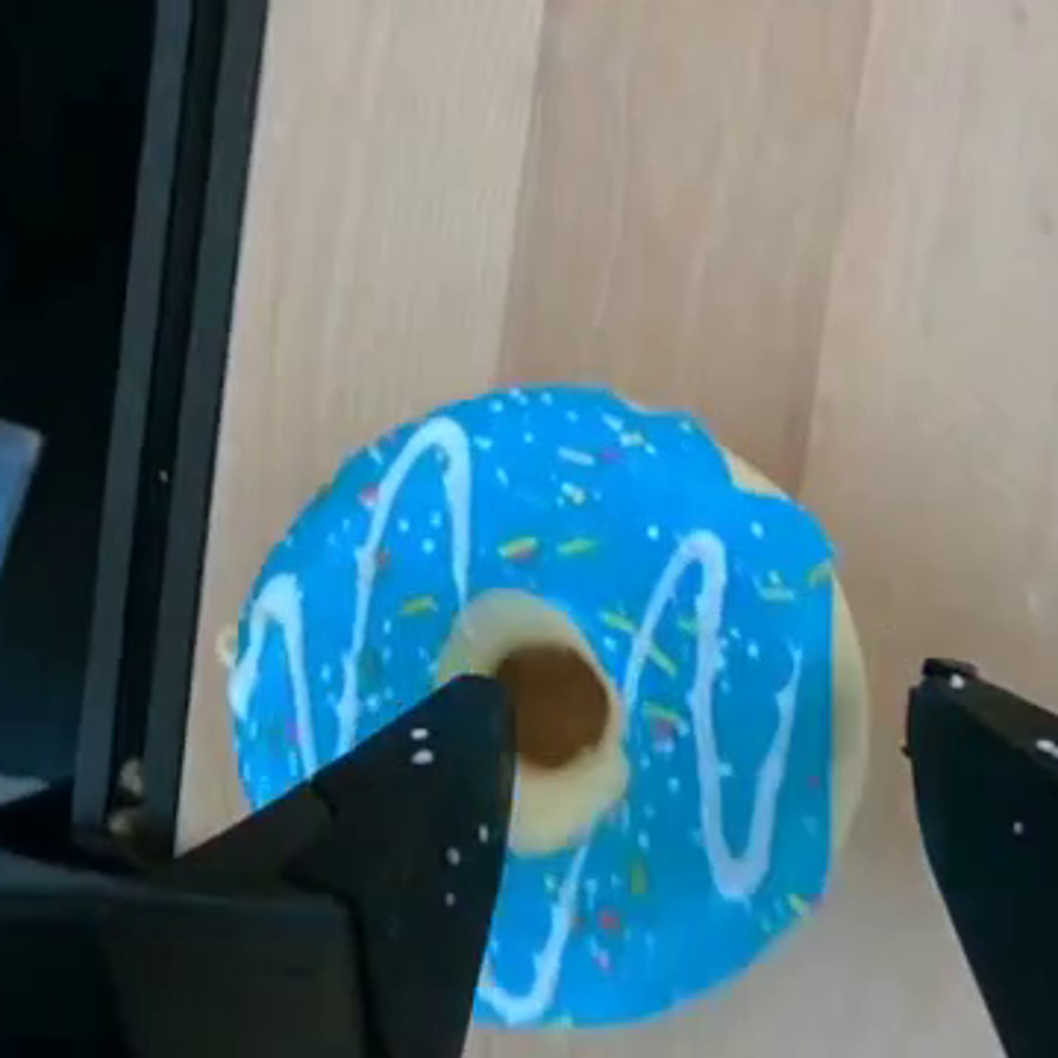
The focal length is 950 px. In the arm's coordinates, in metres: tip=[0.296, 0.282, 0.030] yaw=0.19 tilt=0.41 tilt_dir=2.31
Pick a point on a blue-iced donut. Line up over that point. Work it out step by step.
Blue-iced donut: pixel (551, 495)
Where the gripper would land: (711, 695)
Error right in the picture: about -0.018 m
Error up in the picture: about 0.023 m
Picture right, in the arm's axes = (cos(yaw), sin(yaw)) = (cos(0.19), sin(0.19)) = (0.982, 0.189)
Picture up, in the arm's axes = (-sin(yaw), cos(yaw)) = (-0.189, 0.982)
Move = error right * picture right + error up * picture up = -0.018 * (0.982, 0.189) + 0.023 * (-0.189, 0.982) = (-0.022, 0.019) m
Goal = tip + move = (0.296, 0.282) + (-0.022, 0.019) = (0.274, 0.301) m
Distance to move = sqrt((-0.022)^2 + 0.019^2) = 0.029 m
Lined up already (within 0.02 m)? 0.029 >= 0.02, so no
